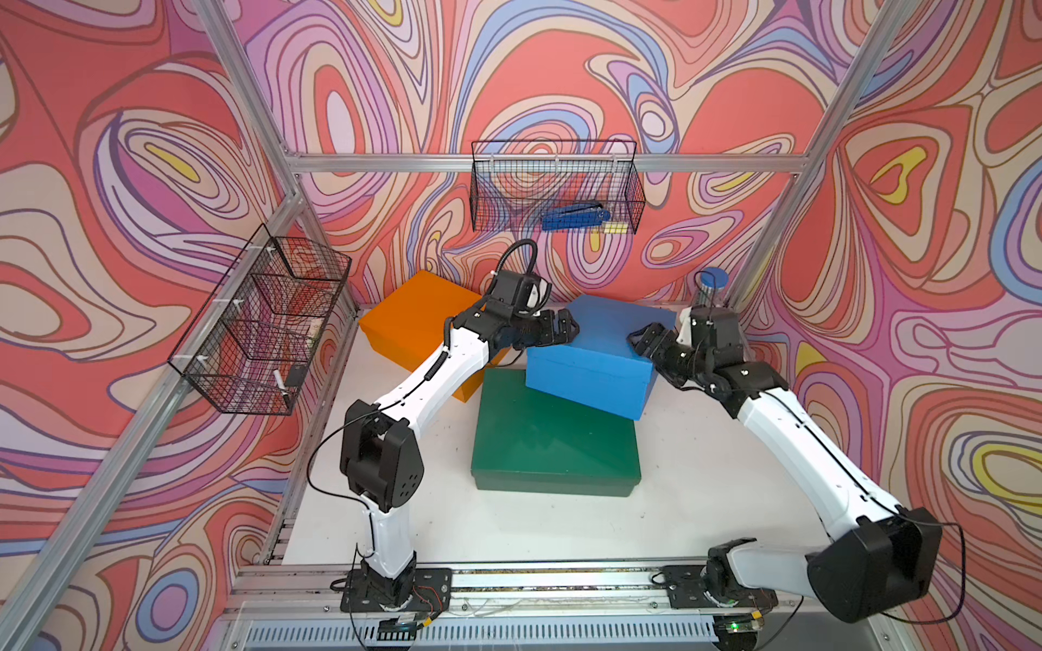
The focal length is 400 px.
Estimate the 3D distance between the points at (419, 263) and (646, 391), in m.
0.75
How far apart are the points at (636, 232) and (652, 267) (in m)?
0.34
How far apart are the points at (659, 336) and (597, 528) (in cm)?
42.0
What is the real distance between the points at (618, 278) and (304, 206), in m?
0.86
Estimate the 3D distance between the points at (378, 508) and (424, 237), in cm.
76.5
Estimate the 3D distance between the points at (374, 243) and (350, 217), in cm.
9.0
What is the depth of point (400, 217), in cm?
103.3
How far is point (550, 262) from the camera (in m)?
1.16
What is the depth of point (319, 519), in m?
0.84
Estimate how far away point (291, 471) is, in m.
0.95
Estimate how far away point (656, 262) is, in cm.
116.6
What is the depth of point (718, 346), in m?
0.59
